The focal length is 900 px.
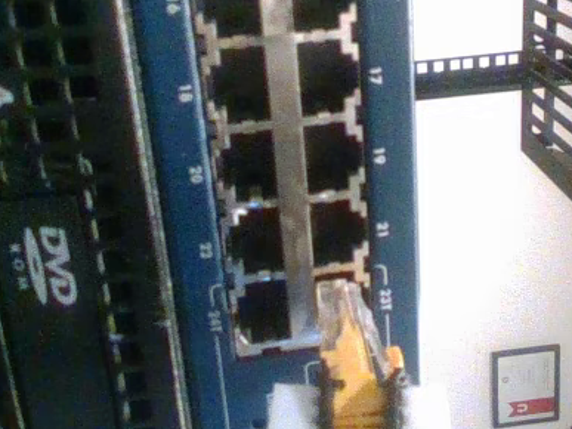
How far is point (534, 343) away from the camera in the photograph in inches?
162.79

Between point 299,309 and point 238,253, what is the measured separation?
1.5 centimetres

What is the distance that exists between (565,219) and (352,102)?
393.5cm

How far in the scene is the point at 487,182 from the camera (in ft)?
12.46

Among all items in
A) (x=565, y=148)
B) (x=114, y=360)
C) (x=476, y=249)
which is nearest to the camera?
(x=114, y=360)

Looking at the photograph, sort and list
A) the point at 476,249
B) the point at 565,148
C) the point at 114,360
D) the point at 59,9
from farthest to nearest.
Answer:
the point at 476,249 > the point at 565,148 > the point at 114,360 > the point at 59,9

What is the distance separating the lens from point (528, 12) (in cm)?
56.0

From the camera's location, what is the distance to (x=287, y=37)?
0.469 feet

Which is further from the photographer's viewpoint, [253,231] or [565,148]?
[565,148]

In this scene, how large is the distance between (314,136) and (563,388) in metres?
4.42

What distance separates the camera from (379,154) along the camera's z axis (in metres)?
0.15

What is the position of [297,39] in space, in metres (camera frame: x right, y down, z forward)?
(0.002, -0.028, 0.144)

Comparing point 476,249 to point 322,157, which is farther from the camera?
point 476,249

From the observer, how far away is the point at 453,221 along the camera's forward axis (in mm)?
3840

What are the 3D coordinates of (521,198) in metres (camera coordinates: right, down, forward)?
(1.017, -0.067, 3.833)

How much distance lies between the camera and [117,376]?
5.95 inches

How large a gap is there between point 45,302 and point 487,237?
3856 millimetres

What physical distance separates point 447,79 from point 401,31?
75.2cm

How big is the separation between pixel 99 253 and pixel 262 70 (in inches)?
1.52

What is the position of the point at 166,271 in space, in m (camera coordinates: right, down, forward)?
(-0.020, 0.010, 0.154)

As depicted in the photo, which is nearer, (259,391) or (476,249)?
(259,391)

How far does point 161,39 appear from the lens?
5.55 inches

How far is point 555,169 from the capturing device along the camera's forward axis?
535 mm
